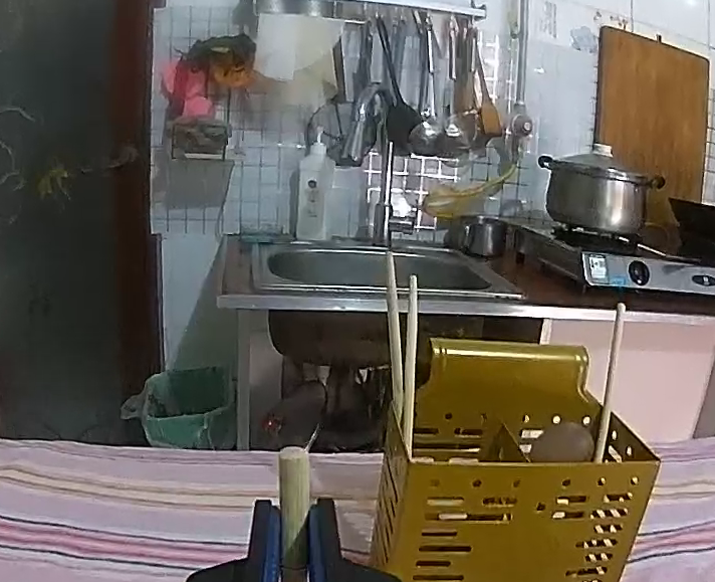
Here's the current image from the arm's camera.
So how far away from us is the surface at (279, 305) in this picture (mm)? ~1057 mm
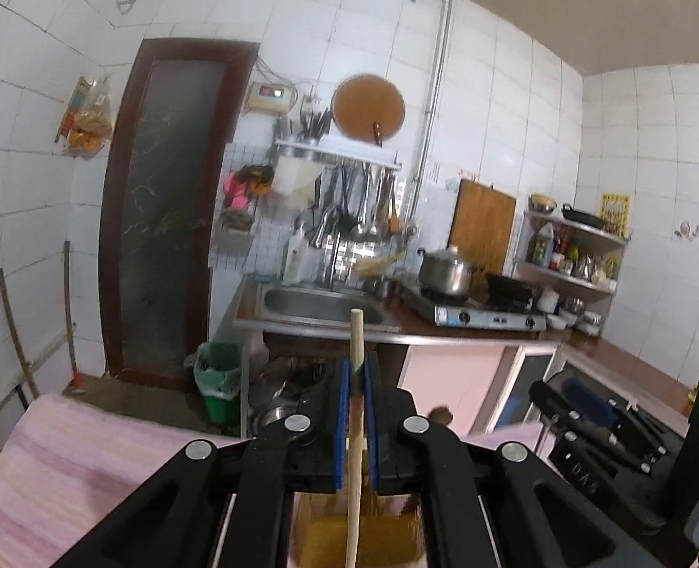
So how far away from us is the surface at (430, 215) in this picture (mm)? ~1618 mm
